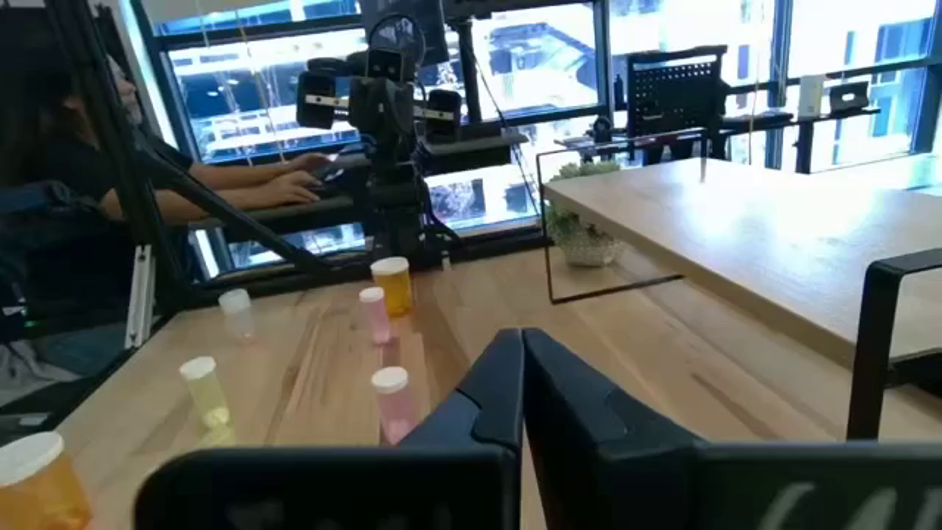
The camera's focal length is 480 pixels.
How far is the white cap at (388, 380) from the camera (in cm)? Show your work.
Actual size ≈ 2.6 cm
Endpoints: (374, 387), (407, 371)
Apparent size = √((407 - 374)² + (387 - 371)²) = 37 px
Depth = focal length × actual size / apparent size = 480 × 2.6 / 37 = 33.7 cm
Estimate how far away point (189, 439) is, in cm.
41.2
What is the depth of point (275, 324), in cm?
62.6
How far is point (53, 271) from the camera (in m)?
0.735
